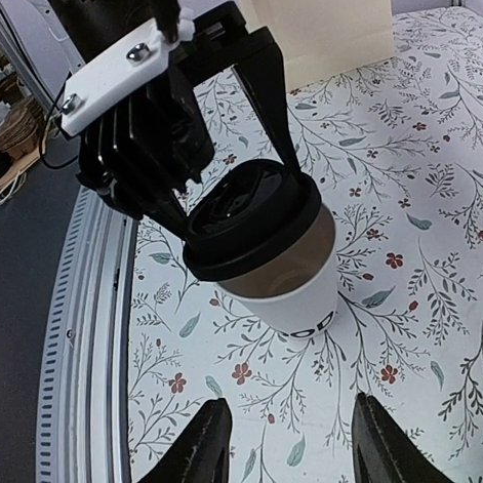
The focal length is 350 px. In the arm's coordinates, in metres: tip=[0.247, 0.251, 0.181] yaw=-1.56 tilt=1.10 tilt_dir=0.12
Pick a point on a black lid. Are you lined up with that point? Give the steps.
Black lid: pixel (258, 210)
Where the gripper would land, going straight down: (341, 439)
Gap right in the image ≈ -0.016 m
Gap up in the image ≈ 0.095 m
Image right, in the arm's axes = (cos(yaw), sin(yaw)) = (cos(-1.56), sin(-1.56)) = (0.011, -1.000)
Image up, in the arm's axes = (-sin(yaw), cos(yaw)) = (1.000, 0.011)
Move = gap right · image right + gap up · image up = -0.016 · (0.011, -1.000) + 0.095 · (1.000, 0.011) = (0.095, 0.017) m
New position = tip + move = (0.247, 0.251) + (0.095, 0.017) = (0.342, 0.268) m
Distance to move = √(0.095² + 0.017²) = 0.097 m
Lined up (within 0.02 m)? 0.097 ≥ 0.02, so no
